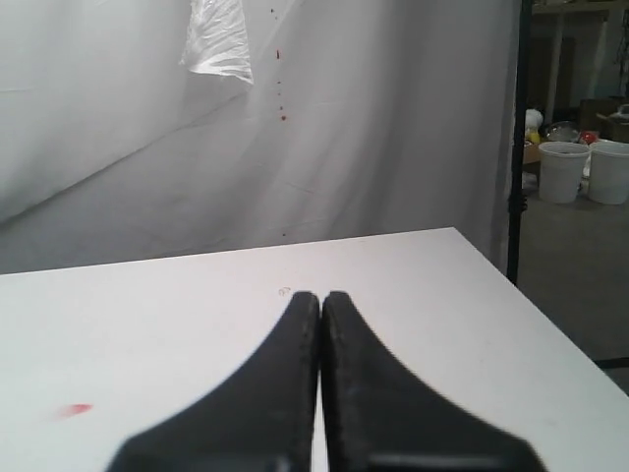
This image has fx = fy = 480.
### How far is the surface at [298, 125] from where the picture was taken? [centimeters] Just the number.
95.4

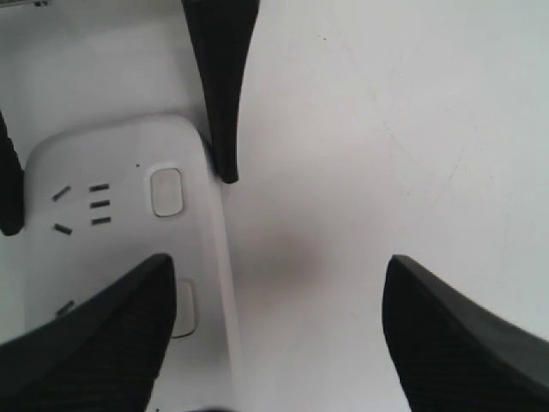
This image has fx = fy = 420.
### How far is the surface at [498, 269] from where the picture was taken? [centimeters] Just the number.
16.6

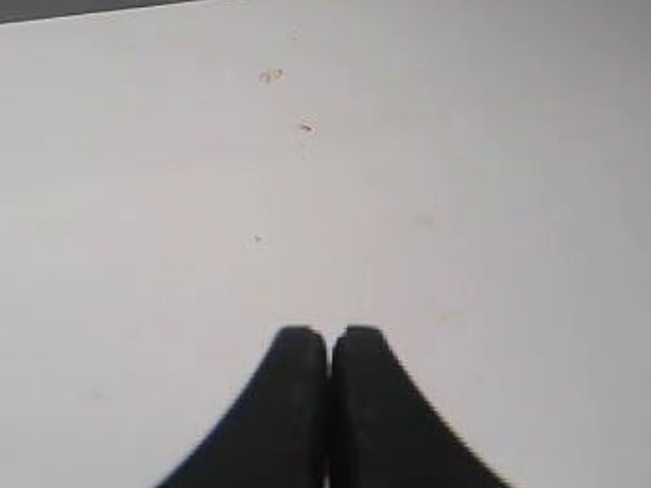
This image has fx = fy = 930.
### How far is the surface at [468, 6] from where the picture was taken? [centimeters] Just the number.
62.4

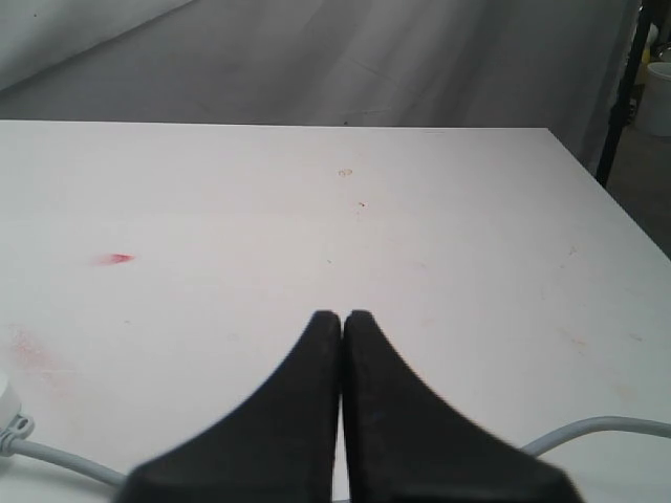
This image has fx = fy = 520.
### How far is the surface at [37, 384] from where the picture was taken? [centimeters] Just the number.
31.8

